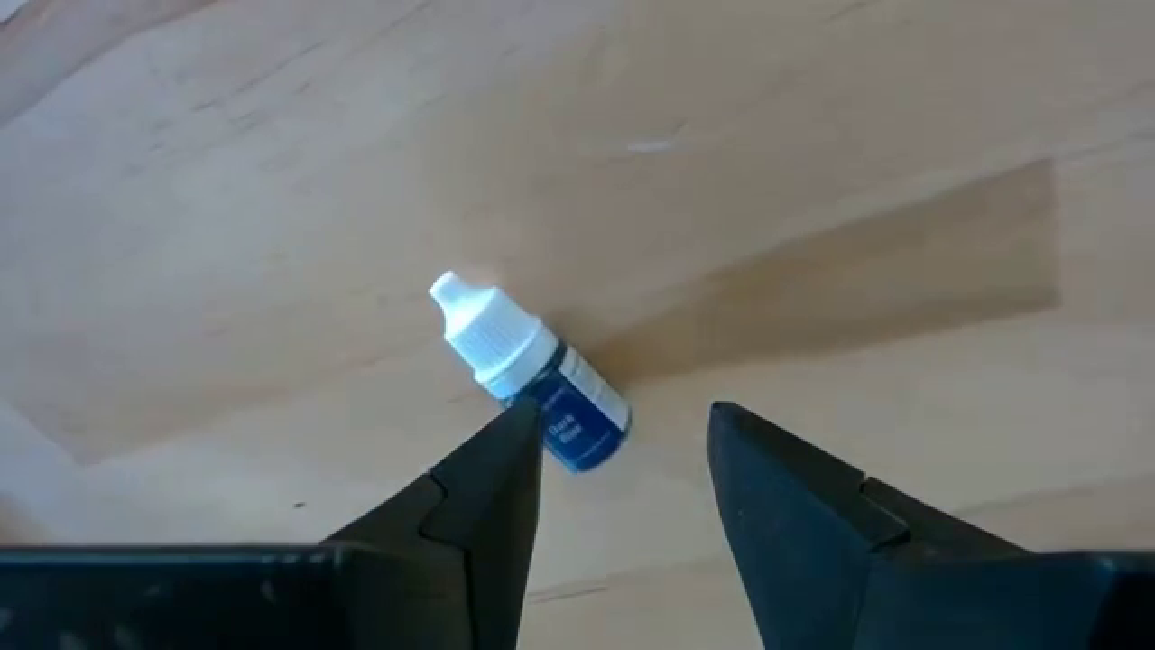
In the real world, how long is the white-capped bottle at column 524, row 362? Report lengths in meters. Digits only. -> 0.050
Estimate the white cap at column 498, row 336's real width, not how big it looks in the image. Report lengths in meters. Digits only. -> 0.014
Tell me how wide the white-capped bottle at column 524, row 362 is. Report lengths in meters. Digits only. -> 0.017
